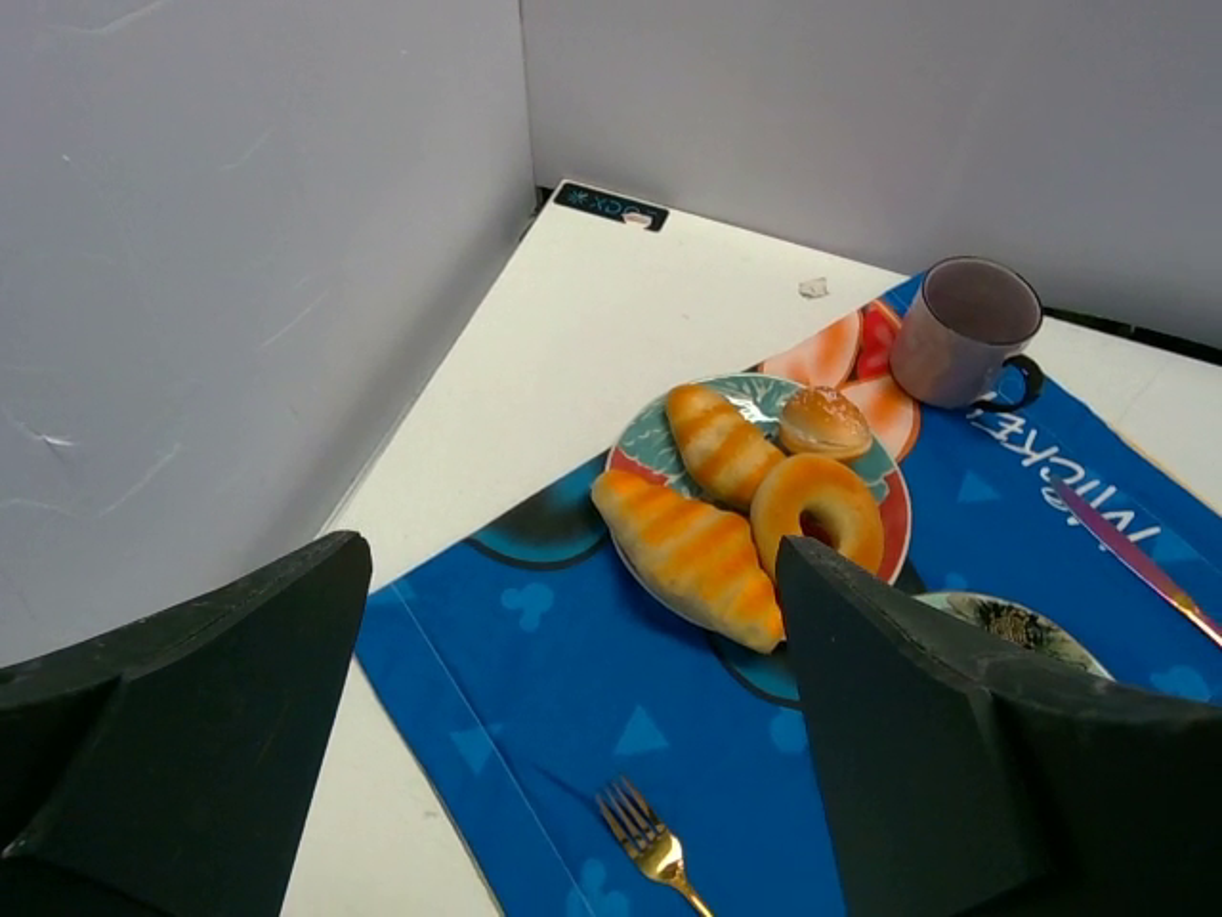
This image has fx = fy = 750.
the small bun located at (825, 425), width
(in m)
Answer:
Something like 0.061 m.
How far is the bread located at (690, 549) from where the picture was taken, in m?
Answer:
About 0.460 m.
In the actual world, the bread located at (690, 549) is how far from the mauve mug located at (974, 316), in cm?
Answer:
I get 31.3 cm.
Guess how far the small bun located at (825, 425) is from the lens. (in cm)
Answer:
Roughly 50.9 cm from the viewpoint.
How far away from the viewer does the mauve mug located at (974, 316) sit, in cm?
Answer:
Depth: 57.9 cm.
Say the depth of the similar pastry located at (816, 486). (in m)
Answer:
It's about 0.480 m away.
